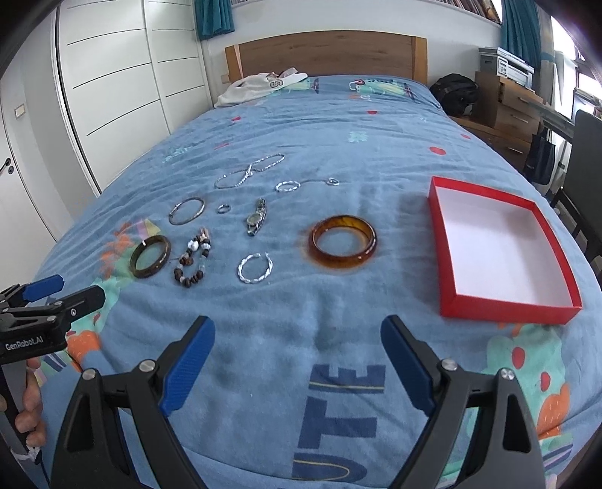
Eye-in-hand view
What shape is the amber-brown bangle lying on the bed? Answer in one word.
Round
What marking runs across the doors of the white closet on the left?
Thin dark horizontal lines run across the white closet doors.
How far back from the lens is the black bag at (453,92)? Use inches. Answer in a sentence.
It's roughly 39.7 in from the lens.
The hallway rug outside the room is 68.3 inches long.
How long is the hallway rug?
The hallway rug is 68.3 inches long.
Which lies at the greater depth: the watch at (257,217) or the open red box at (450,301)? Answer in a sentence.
The watch is farther.
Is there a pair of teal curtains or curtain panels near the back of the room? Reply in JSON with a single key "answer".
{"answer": "yes"}
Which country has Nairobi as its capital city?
Kenya
